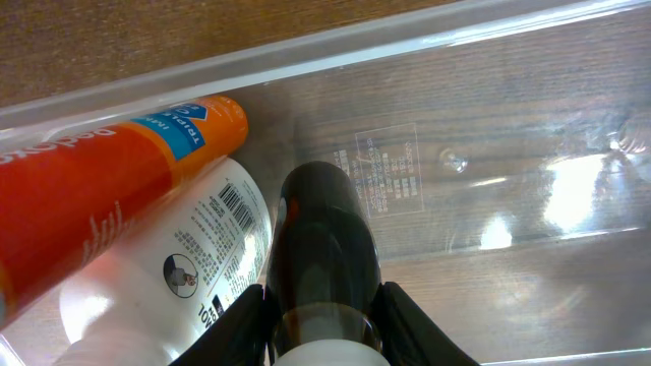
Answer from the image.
To aim directly at the orange tube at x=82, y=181, the end effector must shift, in its own camera frame, up.
To center on the orange tube, the arm must translate left.
From the end effector fingertips to the white bottle it is 5 cm.
Looking through the camera, the orange tube is about 7 cm away.
